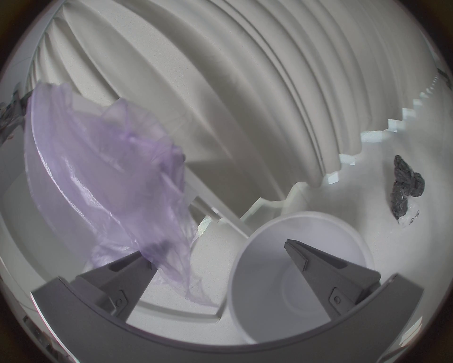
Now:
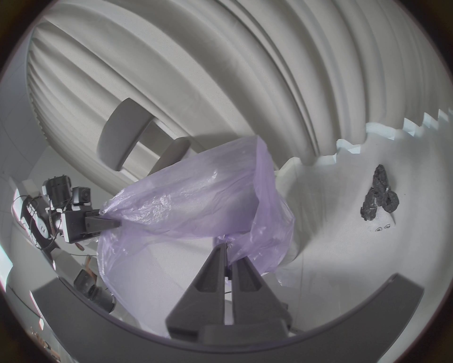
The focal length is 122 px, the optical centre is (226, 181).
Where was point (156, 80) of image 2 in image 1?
[146, 93]
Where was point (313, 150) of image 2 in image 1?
[320, 168]
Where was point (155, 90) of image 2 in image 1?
[143, 104]
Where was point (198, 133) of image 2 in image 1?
[189, 159]
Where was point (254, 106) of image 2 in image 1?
[256, 123]
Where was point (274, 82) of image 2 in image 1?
[279, 92]
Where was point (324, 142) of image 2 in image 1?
[328, 157]
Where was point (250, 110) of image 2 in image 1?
[252, 127]
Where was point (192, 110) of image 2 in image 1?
[183, 131]
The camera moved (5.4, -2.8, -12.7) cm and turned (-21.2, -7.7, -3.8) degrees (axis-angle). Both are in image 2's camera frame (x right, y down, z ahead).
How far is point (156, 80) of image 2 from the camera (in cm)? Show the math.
In image 1: (146, 93)
Lens distortion: too large to triangulate
Estimated depth ≈ 33.3 cm
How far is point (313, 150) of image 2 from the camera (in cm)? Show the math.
In image 1: (320, 168)
Lens distortion: too large to triangulate
Estimated depth ≈ 44.5 cm
